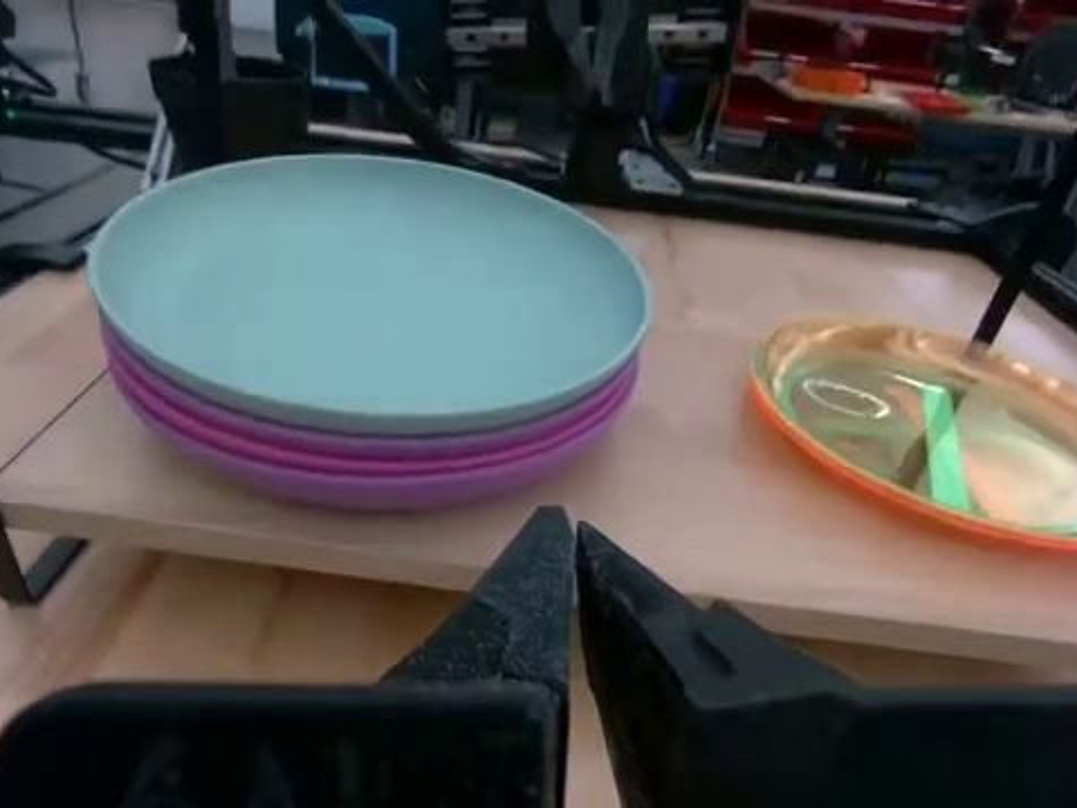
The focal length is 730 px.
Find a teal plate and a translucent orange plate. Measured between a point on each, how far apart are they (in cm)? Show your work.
Teal plate: pixel (375, 295), depth ≈ 29.4 cm
Translucent orange plate: pixel (968, 438), depth ≈ 29.5 cm
Difference in the image plane ≈ 24.8 cm
Depth difference = 29.5 - 29.4 = 0.1 cm
Straight-line distance = √(difference in the image plane² + depth difference²) = √(24.8² + 0.1²) = 24.8 cm
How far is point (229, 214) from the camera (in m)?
0.296
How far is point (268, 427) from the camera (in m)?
0.198
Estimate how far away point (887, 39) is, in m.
2.986
